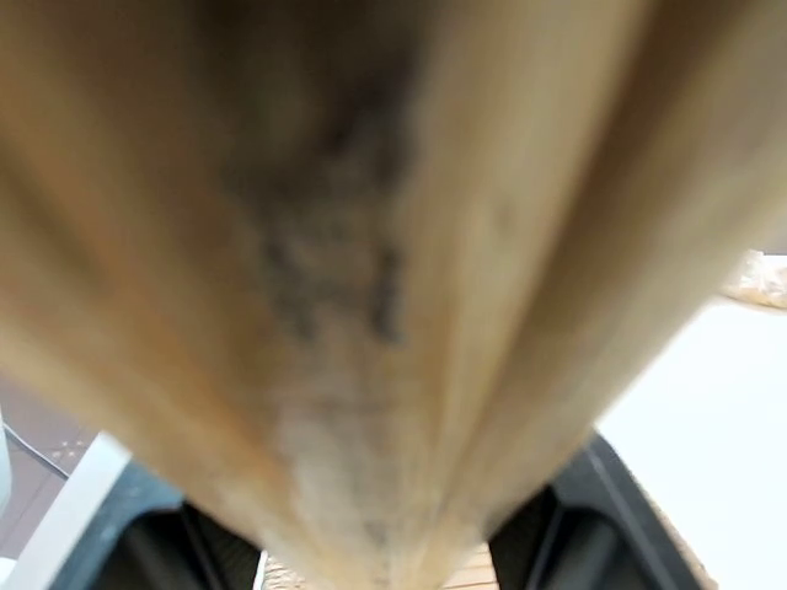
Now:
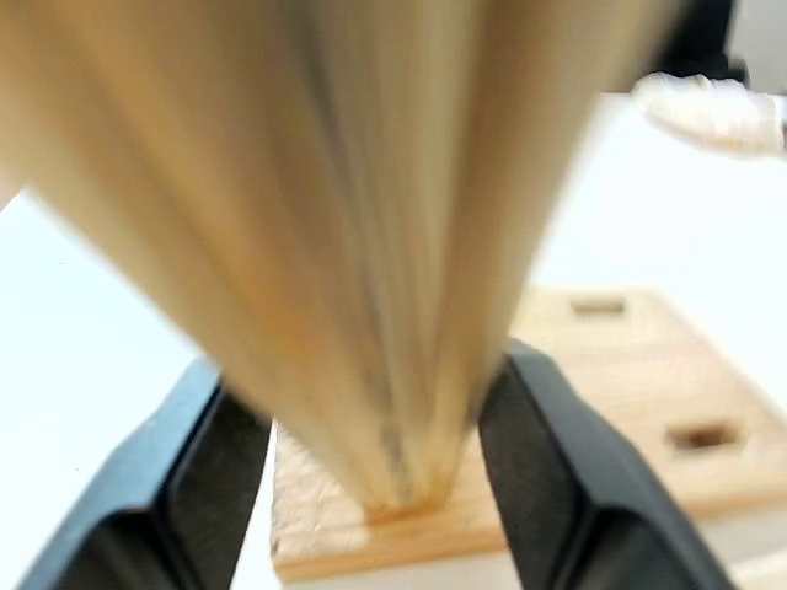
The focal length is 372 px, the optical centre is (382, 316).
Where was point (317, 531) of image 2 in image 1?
out of view
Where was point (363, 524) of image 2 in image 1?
out of view
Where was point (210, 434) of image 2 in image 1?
on the gripper
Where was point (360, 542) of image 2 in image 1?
out of view
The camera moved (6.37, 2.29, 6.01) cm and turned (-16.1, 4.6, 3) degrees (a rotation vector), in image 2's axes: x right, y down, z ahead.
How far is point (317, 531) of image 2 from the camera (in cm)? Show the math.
Match in image 1: out of view, so can't triangulate
Depth ~ 10.7 cm
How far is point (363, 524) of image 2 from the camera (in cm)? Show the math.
Match in image 1: out of view, so can't triangulate
Depth ~ 10.7 cm
